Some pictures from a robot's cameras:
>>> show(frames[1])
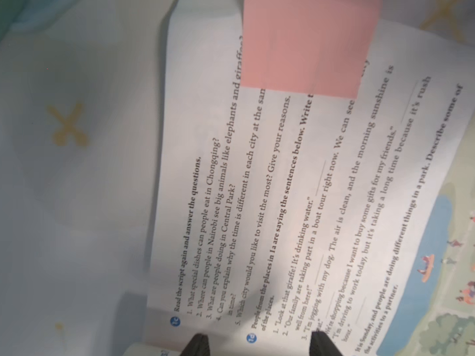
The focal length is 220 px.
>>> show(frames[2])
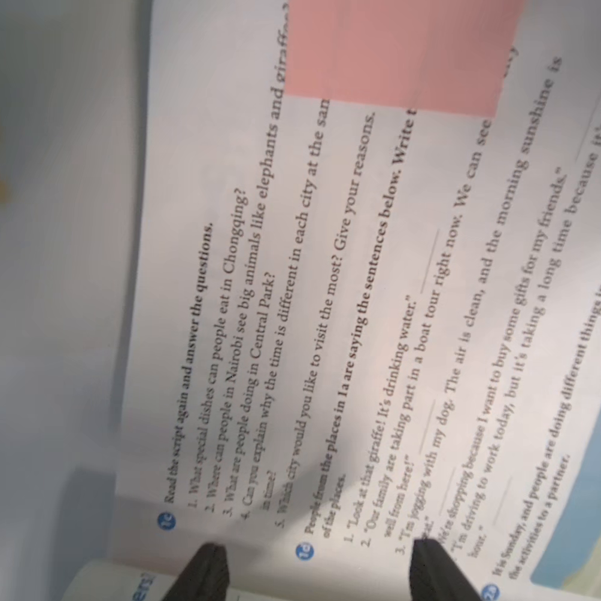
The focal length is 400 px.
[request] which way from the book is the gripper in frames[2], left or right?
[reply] left
